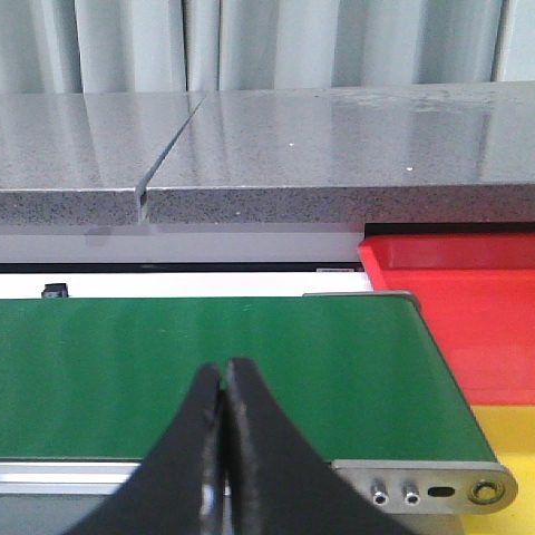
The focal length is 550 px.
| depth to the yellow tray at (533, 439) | 13 in |
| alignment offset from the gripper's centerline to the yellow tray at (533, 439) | 7 in right; 6 in down |
